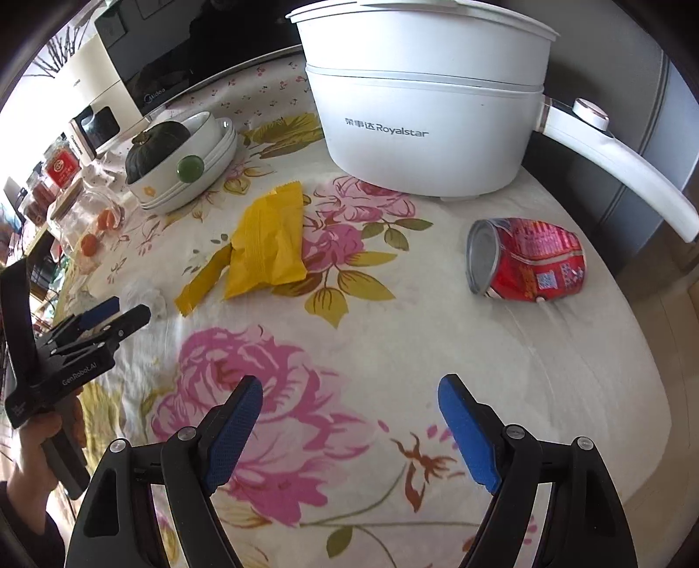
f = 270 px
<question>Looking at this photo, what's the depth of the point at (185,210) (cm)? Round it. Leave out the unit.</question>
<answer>28</answer>
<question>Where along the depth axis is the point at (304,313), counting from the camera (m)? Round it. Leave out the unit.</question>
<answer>0.19</answer>
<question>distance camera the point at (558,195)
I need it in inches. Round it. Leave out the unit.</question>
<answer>10</answer>
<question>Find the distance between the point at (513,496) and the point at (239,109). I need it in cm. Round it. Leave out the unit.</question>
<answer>50</answer>
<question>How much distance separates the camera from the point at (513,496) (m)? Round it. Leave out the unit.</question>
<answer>0.04</answer>
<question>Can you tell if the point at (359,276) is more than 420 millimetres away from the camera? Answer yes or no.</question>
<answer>no</answer>
